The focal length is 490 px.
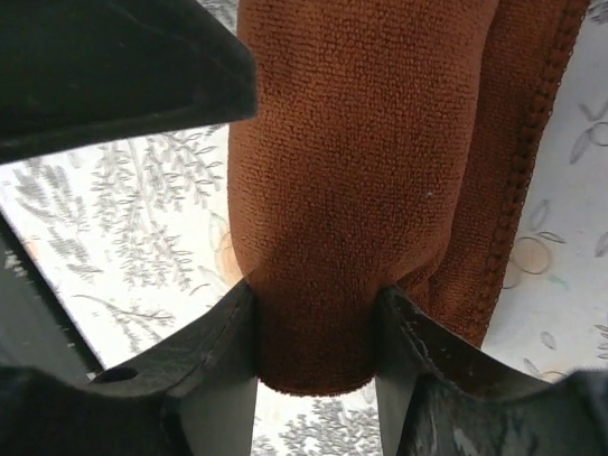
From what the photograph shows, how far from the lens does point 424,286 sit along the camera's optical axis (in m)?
0.14

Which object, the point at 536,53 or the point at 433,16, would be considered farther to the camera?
the point at 536,53

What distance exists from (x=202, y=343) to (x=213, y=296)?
0.12 meters

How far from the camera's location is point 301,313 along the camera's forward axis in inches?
4.73

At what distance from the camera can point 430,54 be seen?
102mm

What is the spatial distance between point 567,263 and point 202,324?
11.3 cm

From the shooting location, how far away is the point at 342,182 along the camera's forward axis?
0.361 ft

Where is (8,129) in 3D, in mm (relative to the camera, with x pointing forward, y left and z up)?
(75, 45, 15)

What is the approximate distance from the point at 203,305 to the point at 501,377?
6.26 inches

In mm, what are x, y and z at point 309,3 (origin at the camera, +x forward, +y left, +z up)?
(102, -1, 47)

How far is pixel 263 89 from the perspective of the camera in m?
0.11

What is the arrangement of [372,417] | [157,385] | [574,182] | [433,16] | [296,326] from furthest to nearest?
[372,417]
[574,182]
[296,326]
[433,16]
[157,385]

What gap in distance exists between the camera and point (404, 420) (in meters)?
0.08

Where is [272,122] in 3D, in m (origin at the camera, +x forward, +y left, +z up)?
(0.111, 0.007, 0.024)

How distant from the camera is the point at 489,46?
0.13 meters

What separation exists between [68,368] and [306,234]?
0.20 m

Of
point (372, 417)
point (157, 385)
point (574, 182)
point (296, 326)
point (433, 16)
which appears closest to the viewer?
point (157, 385)

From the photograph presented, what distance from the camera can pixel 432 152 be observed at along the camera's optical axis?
0.11 meters

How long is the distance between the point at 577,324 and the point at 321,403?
0.10 metres

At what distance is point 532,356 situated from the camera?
0.16 meters

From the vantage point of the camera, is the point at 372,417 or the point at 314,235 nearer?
the point at 314,235

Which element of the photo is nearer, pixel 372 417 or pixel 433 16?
pixel 433 16

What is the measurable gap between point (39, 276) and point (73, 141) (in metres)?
0.21
